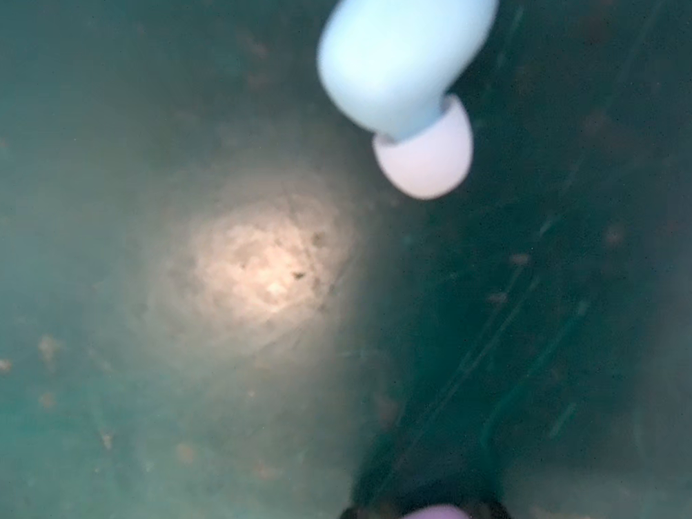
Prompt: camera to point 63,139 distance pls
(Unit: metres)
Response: 0.076 m

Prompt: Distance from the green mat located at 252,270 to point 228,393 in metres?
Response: 0.025 m

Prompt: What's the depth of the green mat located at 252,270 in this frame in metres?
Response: 0.078 m

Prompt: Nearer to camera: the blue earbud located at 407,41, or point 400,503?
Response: The blue earbud located at 407,41

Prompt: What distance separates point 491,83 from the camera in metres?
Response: 0.060 m

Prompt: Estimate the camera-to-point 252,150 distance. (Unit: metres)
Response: 0.071 m

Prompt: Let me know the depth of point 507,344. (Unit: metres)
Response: 0.074 m

